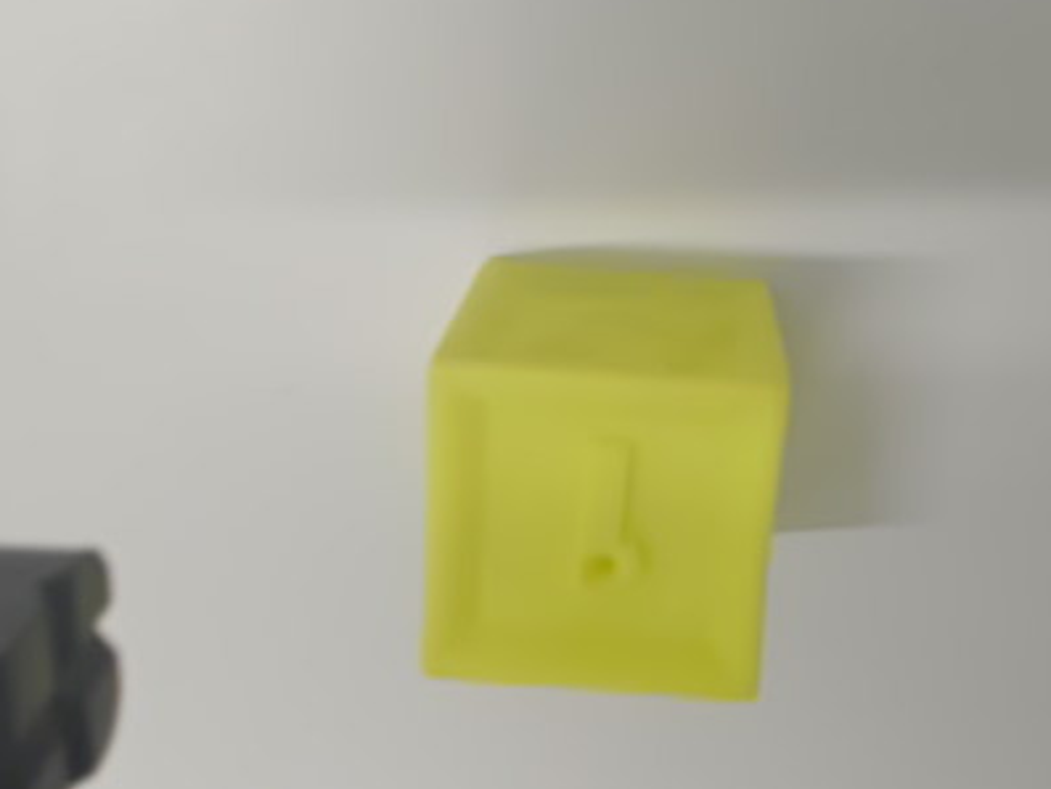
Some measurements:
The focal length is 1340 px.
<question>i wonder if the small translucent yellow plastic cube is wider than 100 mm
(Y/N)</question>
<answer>N.</answer>
